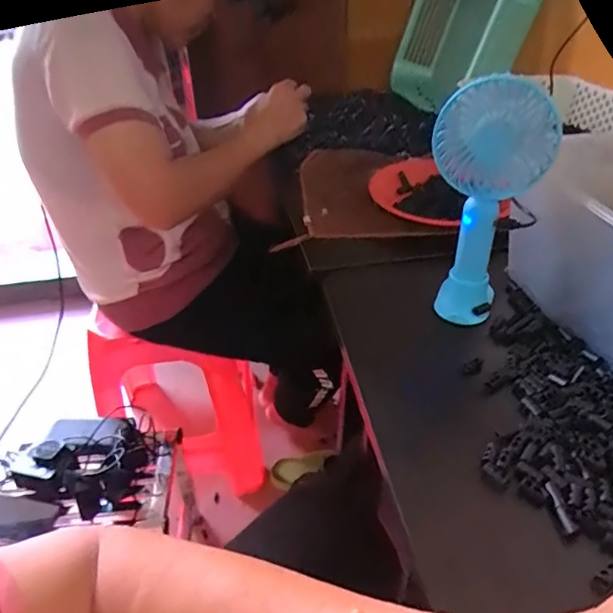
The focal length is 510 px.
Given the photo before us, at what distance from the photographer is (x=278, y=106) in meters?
0.874

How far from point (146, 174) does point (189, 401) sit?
88.4cm

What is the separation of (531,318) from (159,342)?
0.666 metres

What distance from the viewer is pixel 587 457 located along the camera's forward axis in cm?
36.3

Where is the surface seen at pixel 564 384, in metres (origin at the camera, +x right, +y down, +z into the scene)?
(0.213, 0.064, 0.421)

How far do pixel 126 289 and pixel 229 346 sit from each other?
0.821ft

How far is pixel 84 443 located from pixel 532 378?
2.409ft

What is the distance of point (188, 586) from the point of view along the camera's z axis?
0.259 meters

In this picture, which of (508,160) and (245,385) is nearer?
(508,160)

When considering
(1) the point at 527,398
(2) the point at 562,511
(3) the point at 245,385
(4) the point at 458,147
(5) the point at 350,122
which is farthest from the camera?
(3) the point at 245,385

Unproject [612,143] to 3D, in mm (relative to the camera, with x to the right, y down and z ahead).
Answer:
(375, -200, 625)

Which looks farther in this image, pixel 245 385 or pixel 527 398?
pixel 245 385

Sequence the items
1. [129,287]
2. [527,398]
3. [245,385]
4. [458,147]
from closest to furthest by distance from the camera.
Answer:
[527,398], [458,147], [129,287], [245,385]

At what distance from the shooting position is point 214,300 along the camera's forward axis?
942mm

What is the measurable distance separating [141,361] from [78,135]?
1.449 ft

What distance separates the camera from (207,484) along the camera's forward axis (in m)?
1.168

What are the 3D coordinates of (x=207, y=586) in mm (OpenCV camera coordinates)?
(-50, 143, 259)

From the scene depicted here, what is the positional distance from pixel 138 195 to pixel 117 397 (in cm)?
43.0

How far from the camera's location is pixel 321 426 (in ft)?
4.240

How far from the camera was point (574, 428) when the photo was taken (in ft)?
1.258

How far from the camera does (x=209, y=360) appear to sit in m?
1.263

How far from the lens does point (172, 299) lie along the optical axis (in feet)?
2.969

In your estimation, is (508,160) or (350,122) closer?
(508,160)
